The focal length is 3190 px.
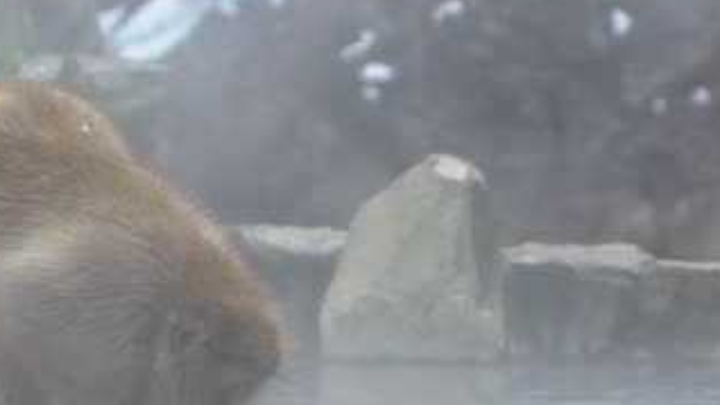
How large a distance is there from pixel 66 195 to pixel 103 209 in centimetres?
19

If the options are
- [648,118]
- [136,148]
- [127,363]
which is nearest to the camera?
[127,363]

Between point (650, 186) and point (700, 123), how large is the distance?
0.64 metres

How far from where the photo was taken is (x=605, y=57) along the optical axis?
75.6 ft

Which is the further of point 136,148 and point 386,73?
point 386,73

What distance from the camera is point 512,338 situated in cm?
1823

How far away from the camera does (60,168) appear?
32.3 feet

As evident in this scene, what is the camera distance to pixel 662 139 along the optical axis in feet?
74.6

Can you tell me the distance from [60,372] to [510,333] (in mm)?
8948

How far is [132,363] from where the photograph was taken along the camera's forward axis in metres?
9.35

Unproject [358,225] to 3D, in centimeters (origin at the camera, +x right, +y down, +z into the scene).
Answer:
(-1, 13, 1769)

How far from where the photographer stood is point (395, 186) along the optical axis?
17.5 meters

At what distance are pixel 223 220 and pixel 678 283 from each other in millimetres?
4363

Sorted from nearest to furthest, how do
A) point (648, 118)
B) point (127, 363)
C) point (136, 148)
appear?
point (127, 363), point (136, 148), point (648, 118)

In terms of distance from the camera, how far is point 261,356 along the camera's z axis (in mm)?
9342

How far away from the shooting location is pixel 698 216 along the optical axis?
73.3ft

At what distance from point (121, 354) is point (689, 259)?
13.0m

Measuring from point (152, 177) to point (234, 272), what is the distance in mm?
656

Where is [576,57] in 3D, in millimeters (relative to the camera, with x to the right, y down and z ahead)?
(1563, -1047, 23106)

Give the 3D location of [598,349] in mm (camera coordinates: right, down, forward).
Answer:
(1364, 840, 18218)

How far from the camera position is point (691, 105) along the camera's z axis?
2279 centimetres

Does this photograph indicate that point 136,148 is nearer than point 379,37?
Yes
